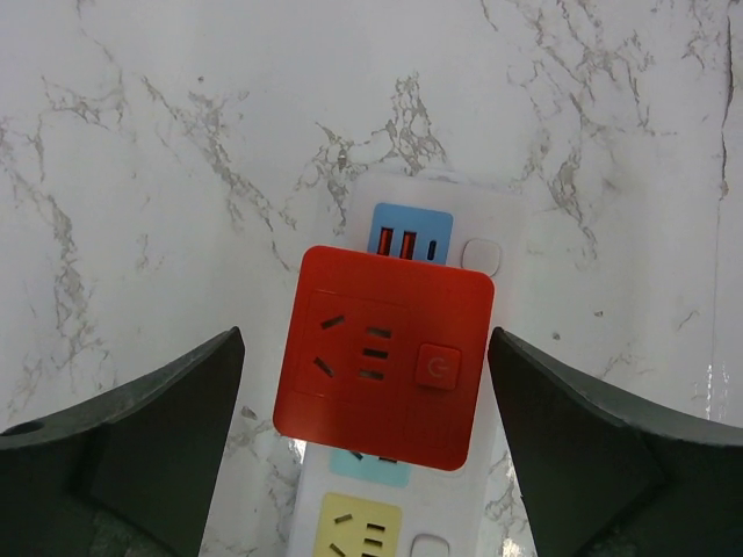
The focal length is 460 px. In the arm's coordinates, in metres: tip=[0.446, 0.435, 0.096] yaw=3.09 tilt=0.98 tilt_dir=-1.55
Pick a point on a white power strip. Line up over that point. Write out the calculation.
White power strip: at (439, 504)
Spot straight below the gripper: (363, 342)
Offset right in the picture ≈ 0.026 m
Offset up in the picture ≈ -0.068 m
Picture right, in the arm's axes = (cos(yaw), sin(yaw)) = (cos(3.09), sin(3.09)) = (-0.999, 0.052)
Picture up, in the arm's axes = (-sin(yaw), cos(yaw)) = (-0.052, -0.999)
Move = offset right × picture right + offset up × picture up = 0.026 × (-0.999, 0.052) + (-0.068) × (-0.052, -0.999) = (-0.022, 0.069) m
New position = tip + move = (0.446, 0.435) + (-0.022, 0.069) = (0.424, 0.504) m
Distance to move = √((-0.022)² + 0.069²) = 0.072 m
Lined up before the move (within 0.02 m)? 0.072 ≥ 0.02, so no
